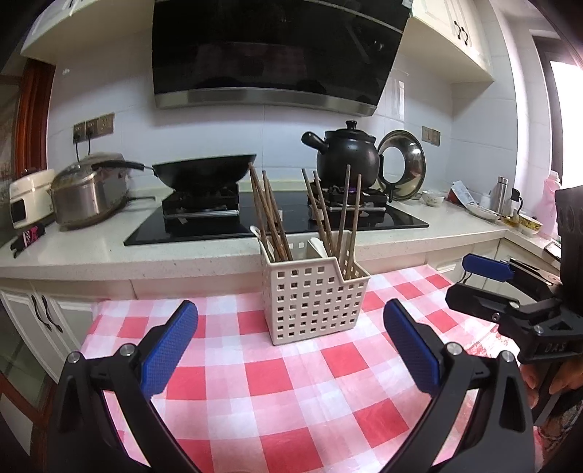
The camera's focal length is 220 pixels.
Question: What's the distance to the perforated white utensil basket at x=313, y=302 from the camera position? Roughly is fine. Reply in plain English.
Answer: It's roughly 12 inches from the lens.

Question: In this photo, does the checked tablecloth at x=273, y=392 lie less than 5 inches from the point the shot was taken from?
Answer: no

Question: What's the z-distance of the spot at pixel x=268, y=174 from the camera? Roughly is fine. Reply in plain English.
Answer: About 37 inches from the camera.

Question: Compute the depth of the spot at pixel x=250, y=399 in camera coordinates. Roughly is fine. Reply in plain English.
Answer: Its depth is about 9 inches.

